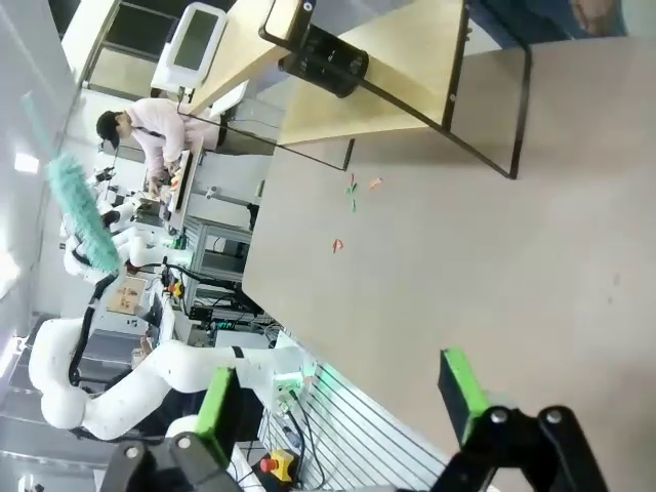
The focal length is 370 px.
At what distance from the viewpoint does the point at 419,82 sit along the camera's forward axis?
1.334 feet

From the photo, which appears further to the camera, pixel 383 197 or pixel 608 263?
pixel 383 197

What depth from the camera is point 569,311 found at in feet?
1.23

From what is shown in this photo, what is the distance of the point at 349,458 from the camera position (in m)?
0.80

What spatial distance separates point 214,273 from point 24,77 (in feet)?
9.35

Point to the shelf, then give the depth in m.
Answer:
(410, 56), 0.432 m

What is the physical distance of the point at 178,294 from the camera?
7.842ft

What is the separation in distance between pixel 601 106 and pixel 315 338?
796 mm

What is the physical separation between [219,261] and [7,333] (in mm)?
3208

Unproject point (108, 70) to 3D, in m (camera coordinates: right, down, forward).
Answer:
(-2.577, -2.259, 3.604)

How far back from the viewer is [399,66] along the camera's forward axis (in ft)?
1.47

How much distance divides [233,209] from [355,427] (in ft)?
8.59

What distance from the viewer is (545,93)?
426 mm

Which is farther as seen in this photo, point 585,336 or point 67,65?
point 67,65

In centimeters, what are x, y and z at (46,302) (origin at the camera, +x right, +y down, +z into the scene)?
(-385.2, 64.3, 422.2)

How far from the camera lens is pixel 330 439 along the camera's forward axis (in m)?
0.87

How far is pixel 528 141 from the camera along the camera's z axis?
45.5 centimetres

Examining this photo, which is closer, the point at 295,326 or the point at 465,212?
the point at 465,212
